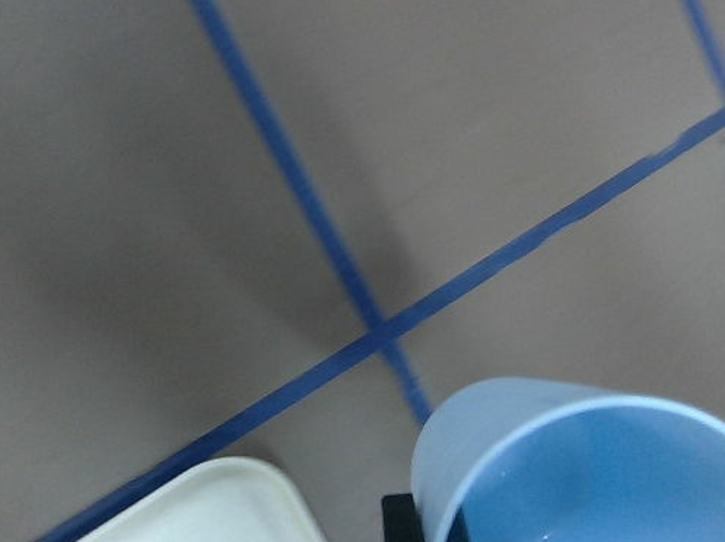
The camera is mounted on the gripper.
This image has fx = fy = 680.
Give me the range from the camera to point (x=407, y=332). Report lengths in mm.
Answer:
327 millimeters
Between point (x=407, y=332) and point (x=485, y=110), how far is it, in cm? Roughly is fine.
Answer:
12 centimeters
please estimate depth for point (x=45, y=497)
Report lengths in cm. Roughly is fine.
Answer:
28 centimeters
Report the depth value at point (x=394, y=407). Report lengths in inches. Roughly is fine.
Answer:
13 inches
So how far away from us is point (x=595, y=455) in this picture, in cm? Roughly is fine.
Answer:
20 centimeters
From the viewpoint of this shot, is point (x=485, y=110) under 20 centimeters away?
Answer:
no
